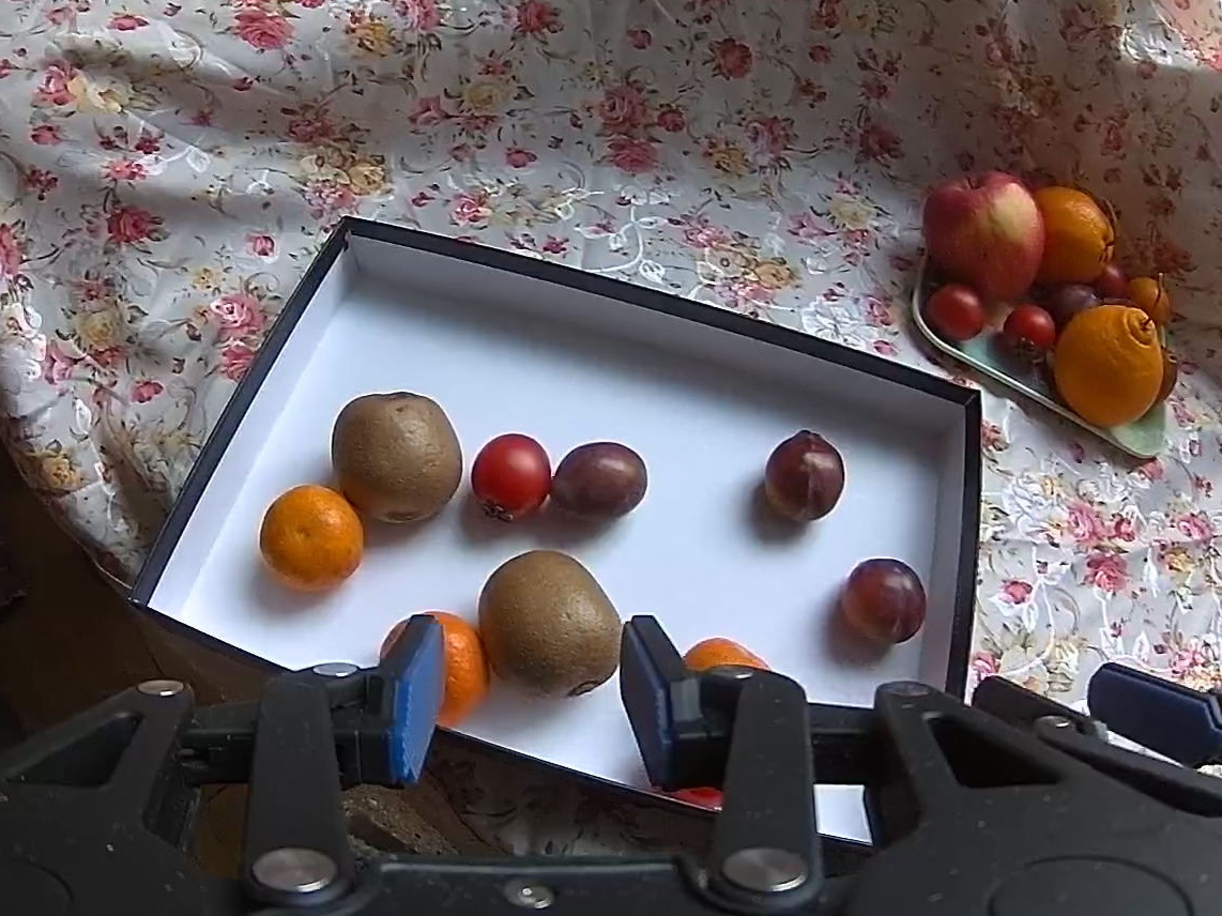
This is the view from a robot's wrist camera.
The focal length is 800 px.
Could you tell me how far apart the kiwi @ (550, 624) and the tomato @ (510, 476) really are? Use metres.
About 0.070 m.
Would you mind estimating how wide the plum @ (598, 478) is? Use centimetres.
3.9 cm
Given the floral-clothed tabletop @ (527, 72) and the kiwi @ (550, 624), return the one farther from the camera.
The floral-clothed tabletop sits farther back.
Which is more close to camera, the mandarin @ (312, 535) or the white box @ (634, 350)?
The mandarin, by the look of it.
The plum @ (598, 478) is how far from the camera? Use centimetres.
I'd say 32.1 cm.
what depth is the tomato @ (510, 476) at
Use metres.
Its depth is about 0.322 m.
